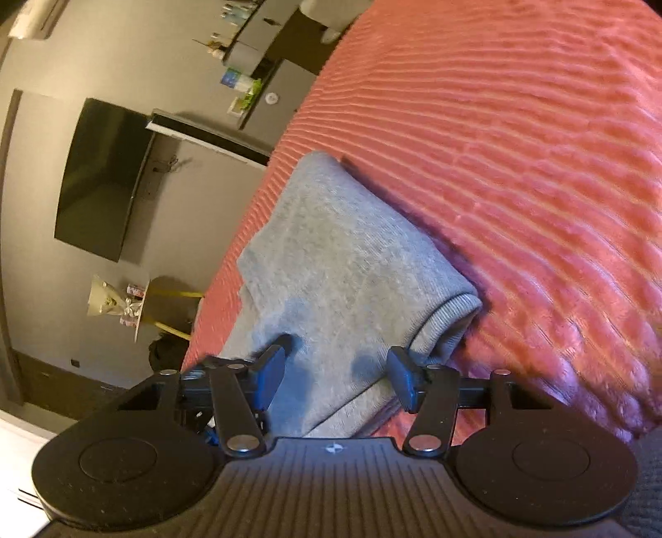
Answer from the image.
- measured depth of the bedspread @ (516, 165): 0.15 m
- real distance the yellow side table @ (142, 310) to the bedspread @ (516, 165): 2.21 m
- the ribbed cuff @ (450, 314) range from camera: 0.13 m
- nearest to cam (the wall-mounted TV @ (99, 182)|the yellow side table @ (142, 310)): the wall-mounted TV
- the surface at (414, 193) camera distance: 0.23 m
- camera-to-surface at (99, 201) distance: 1.53 m
- range to the surface at (177, 73): 1.28 m
